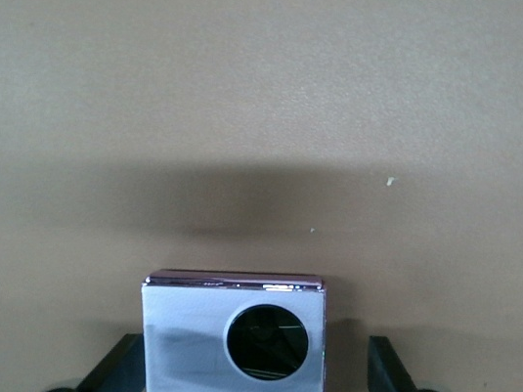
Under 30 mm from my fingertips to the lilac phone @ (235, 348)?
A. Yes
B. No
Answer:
A. Yes
